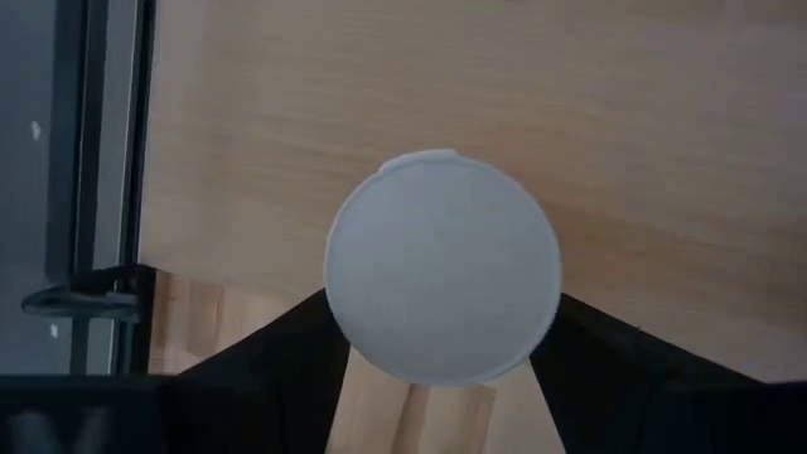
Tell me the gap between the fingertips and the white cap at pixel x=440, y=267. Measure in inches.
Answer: 1.4 in
